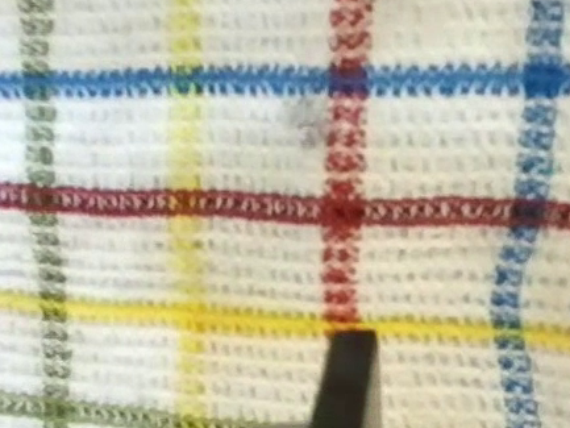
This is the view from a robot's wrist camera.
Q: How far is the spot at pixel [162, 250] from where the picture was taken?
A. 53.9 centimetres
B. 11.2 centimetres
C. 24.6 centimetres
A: C
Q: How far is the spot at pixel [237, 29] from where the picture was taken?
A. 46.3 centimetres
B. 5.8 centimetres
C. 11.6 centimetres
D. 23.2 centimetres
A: D
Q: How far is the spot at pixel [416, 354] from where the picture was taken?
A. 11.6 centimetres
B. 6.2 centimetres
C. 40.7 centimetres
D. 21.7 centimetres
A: D
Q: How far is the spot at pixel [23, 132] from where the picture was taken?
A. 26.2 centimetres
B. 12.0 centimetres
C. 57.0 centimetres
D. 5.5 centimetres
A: A
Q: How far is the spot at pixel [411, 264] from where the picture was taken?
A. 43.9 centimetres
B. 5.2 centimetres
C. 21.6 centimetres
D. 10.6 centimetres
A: C
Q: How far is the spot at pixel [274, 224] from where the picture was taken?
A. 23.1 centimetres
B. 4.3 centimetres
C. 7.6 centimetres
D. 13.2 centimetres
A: A
